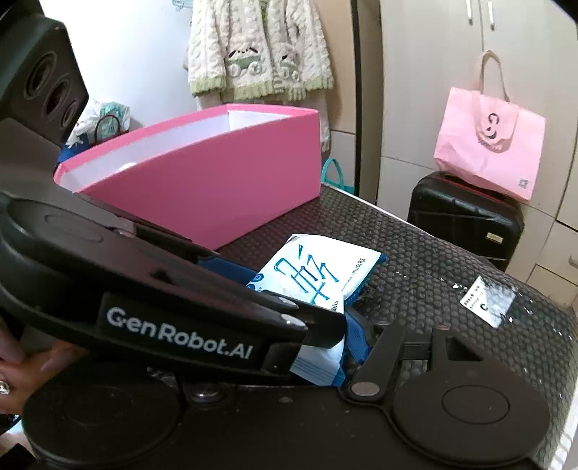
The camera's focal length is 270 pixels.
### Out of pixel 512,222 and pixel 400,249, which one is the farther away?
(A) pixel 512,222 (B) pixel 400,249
A

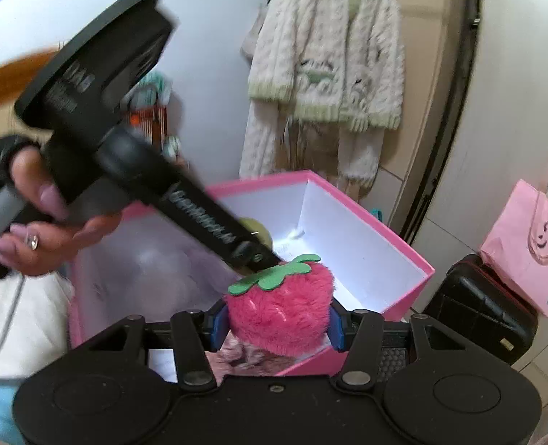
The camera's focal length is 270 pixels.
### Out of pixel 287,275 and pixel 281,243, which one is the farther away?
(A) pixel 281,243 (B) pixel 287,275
A

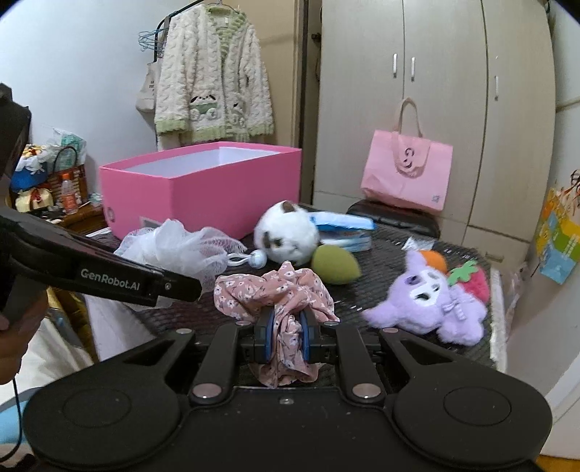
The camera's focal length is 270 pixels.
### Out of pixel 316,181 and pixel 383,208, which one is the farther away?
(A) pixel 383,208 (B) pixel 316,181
B

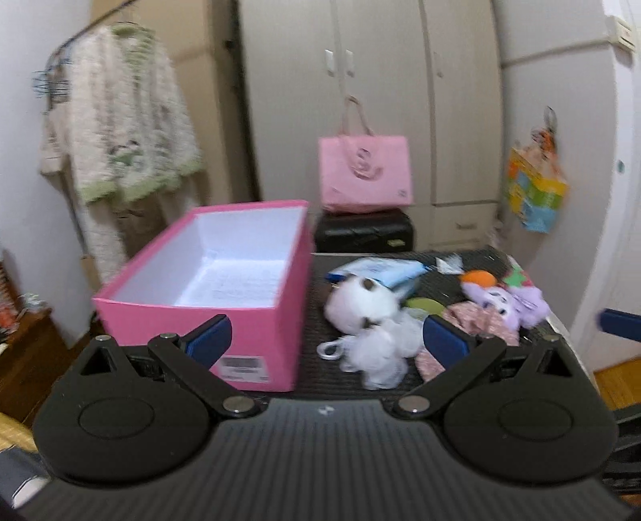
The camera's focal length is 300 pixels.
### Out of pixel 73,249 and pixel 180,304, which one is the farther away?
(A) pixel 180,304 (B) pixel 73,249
B

